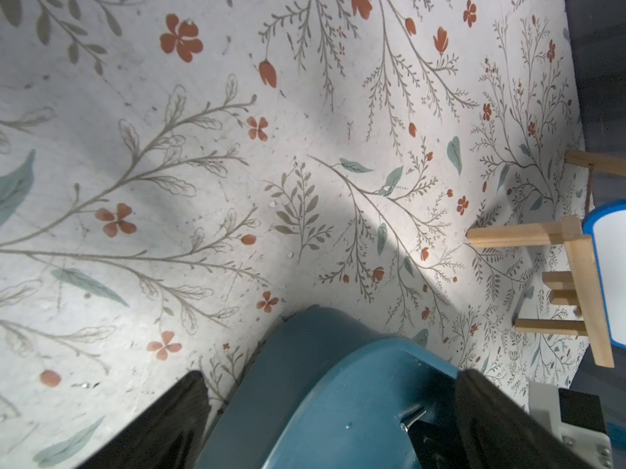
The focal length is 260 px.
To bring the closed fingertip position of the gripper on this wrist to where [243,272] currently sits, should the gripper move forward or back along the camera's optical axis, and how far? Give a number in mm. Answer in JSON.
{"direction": "forward", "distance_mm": 56}

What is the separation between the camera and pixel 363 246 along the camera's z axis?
19.0cm

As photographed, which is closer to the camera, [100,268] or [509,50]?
[100,268]

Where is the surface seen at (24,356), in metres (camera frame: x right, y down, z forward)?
(-0.117, 0.047, 0.114)

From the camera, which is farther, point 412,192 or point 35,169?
point 412,192

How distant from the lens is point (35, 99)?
103 mm

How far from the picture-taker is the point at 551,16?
0.833 ft

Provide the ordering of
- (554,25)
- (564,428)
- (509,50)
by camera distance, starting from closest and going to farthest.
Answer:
(564,428) → (509,50) → (554,25)

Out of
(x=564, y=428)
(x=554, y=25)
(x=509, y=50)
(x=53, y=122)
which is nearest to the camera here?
(x=53, y=122)

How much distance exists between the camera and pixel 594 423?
0.179 meters

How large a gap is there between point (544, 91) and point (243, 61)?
0.327 m

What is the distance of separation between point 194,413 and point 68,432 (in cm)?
8.6

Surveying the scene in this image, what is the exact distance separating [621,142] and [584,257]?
33.9 cm

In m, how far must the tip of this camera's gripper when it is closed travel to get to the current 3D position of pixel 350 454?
0.176

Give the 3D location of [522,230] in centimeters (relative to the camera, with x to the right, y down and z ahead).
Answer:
(18.1, -0.3, 21.6)

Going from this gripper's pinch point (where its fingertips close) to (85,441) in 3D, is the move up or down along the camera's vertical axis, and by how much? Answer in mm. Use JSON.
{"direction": "down", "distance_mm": 41}

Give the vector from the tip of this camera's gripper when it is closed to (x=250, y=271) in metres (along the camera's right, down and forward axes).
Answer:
(-0.041, -0.030, 0.058)

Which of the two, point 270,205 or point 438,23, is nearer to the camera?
point 270,205

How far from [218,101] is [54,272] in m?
0.098

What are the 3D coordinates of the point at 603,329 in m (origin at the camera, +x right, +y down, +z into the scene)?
(0.270, 0.083, 0.228)

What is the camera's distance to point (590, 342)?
0.250m

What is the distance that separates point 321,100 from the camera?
0.155 m

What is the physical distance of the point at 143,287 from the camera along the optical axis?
130 millimetres

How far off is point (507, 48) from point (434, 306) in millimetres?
232

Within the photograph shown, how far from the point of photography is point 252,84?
0.136 metres

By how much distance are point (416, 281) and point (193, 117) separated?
198 millimetres

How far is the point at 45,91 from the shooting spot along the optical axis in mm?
104
